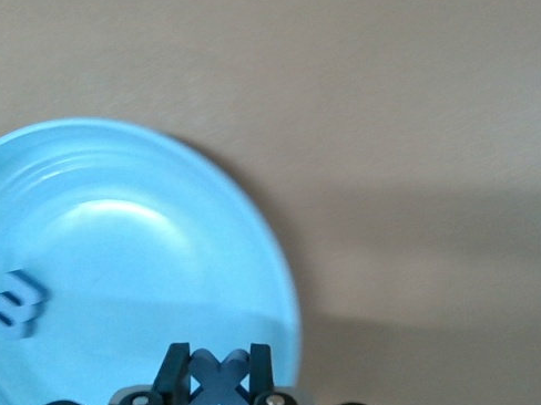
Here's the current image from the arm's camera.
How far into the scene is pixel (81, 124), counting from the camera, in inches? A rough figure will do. 7 in.
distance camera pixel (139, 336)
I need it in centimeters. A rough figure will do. 22 cm.
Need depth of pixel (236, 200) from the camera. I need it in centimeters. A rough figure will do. 18 cm.
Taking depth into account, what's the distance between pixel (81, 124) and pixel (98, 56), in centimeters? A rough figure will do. 5 cm.
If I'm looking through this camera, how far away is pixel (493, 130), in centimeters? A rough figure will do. 20 cm.
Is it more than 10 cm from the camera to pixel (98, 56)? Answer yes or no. Yes.
